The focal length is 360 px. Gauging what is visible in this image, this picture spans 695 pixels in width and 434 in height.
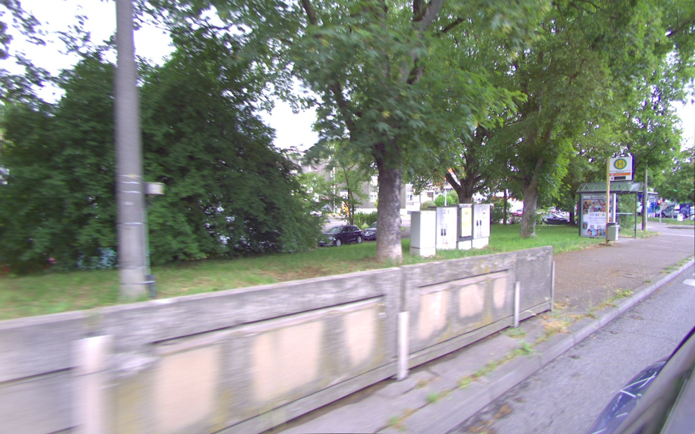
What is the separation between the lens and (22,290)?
516cm

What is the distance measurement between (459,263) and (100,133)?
8.27 metres

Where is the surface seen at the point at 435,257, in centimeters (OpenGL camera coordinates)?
(219, -102, -853)

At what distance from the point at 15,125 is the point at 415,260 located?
8.09 metres

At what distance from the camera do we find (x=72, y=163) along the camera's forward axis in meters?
6.83

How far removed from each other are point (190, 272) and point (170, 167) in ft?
6.97

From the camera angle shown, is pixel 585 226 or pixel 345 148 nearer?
pixel 345 148

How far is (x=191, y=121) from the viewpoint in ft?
24.8

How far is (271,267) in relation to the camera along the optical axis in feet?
23.5

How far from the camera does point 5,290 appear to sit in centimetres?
502

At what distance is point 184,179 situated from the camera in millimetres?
7253

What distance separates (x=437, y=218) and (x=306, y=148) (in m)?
5.59

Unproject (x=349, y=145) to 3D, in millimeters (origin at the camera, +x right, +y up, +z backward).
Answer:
(106, 1018, -5664)

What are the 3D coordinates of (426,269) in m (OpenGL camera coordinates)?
(1.69, -1.10, -7.27)

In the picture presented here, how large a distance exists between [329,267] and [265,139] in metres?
5.96

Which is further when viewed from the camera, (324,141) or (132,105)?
(324,141)

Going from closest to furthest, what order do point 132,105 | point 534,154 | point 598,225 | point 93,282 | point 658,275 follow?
point 132,105 < point 93,282 < point 658,275 < point 534,154 < point 598,225

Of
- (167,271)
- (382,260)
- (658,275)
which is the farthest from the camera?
(658,275)

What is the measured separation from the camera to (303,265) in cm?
753

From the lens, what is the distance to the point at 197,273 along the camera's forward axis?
647cm

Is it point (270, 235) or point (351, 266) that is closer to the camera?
point (351, 266)

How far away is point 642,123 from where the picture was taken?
2519cm

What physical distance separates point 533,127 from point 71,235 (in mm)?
16072
